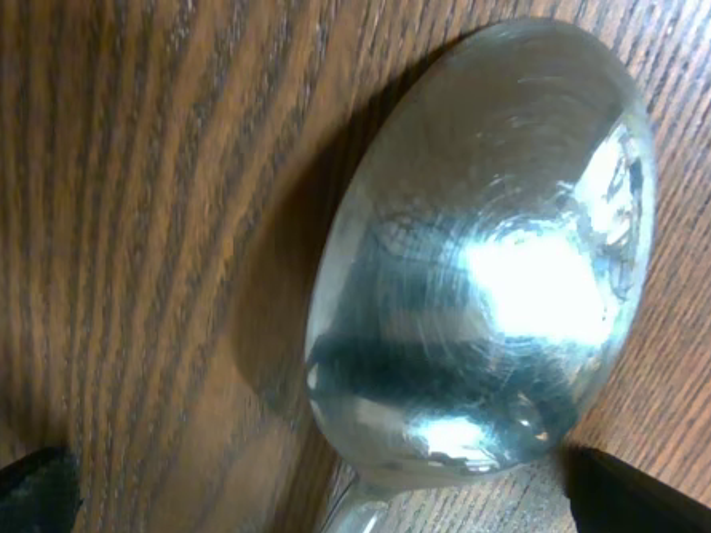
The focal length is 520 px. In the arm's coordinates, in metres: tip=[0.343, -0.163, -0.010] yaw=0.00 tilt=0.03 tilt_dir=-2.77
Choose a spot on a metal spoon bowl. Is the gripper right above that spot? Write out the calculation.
Metal spoon bowl: pixel (486, 254)
Where the gripper would land: (320, 467)
Offset right in the image ≈ 0.021 m
Offset up in the image ≈ 0.048 m
Image right, in the arm's axes = (cos(yaw), sin(yaw)) = (cos(0.00), sin(0.00)) = (1.000, 0.000)
Image up, in the arm's axes = (-sin(yaw), cos(yaw)) = (0.000, 1.000)
Move = offset right × image right + offset up × image up = 0.021 × (1.000, 0.000) + 0.048 × (0.000, 1.000) = (0.021, 0.048) m
New position = tip + move = (0.343, -0.163) + (0.021, 0.048) = (0.364, -0.115) m
Length of the move = √(0.021² + 0.048²) = 0.052 m
Lined up (within 0.02 m)? 0.052 ≥ 0.02, so no
